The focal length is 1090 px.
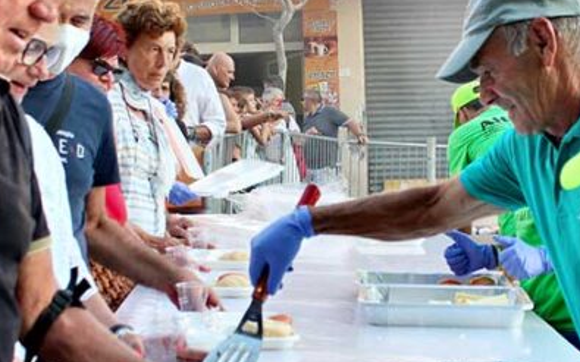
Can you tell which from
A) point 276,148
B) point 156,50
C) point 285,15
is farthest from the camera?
point 285,15

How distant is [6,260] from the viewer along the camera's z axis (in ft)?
7.27

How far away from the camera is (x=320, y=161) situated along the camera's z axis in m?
12.2

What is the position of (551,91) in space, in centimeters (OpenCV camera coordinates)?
(70, -24, 288)

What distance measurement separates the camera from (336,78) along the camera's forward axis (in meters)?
15.4

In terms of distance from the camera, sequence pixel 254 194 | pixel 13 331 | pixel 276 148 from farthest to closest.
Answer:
pixel 276 148 > pixel 254 194 > pixel 13 331

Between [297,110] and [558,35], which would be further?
[297,110]

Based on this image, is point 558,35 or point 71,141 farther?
point 71,141

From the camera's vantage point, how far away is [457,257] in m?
4.38

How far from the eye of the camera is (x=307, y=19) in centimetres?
1550

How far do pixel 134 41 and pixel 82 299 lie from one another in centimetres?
275

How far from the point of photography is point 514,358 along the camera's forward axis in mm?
2960

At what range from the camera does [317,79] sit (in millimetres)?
15445

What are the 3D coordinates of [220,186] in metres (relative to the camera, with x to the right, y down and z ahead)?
(-0.35, 0.03, 5.57)

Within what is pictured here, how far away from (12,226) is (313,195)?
5.66ft

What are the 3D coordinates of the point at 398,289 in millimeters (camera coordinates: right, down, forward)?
(395, 395, 3945)

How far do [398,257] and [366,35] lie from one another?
10.6 meters

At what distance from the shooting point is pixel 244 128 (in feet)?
34.1

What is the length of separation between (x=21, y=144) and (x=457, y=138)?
3.81 metres

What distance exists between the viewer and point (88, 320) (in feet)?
7.97

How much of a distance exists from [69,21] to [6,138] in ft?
3.81

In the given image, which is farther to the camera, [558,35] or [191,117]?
[191,117]

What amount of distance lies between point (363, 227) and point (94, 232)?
1.00m
